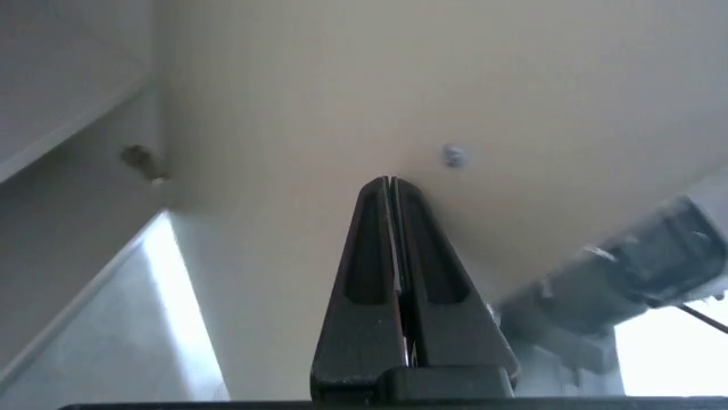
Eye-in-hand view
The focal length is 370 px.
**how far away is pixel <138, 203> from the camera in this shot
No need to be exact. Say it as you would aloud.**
Sixty-four centimetres

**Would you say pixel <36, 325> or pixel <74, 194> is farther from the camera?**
Pixel <74, 194>

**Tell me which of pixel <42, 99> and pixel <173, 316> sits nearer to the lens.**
Pixel <42, 99>

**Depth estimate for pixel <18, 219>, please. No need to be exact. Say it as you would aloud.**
Fifty-five centimetres

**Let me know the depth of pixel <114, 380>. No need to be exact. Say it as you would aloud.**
Sixty centimetres

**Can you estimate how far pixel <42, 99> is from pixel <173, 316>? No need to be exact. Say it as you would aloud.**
Forty-five centimetres

